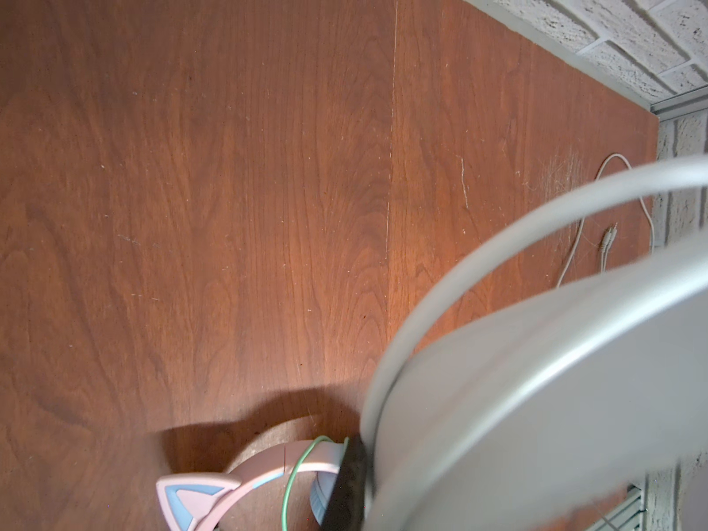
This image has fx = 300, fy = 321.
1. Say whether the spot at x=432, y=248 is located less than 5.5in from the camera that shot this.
no
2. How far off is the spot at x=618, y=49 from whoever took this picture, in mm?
Approximately 435mm.
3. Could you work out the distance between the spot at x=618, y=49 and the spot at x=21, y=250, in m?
It's about 0.71m.
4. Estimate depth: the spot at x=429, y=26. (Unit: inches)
12in or so.
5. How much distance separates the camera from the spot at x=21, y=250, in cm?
Maybe 19cm.
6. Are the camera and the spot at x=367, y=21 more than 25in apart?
no
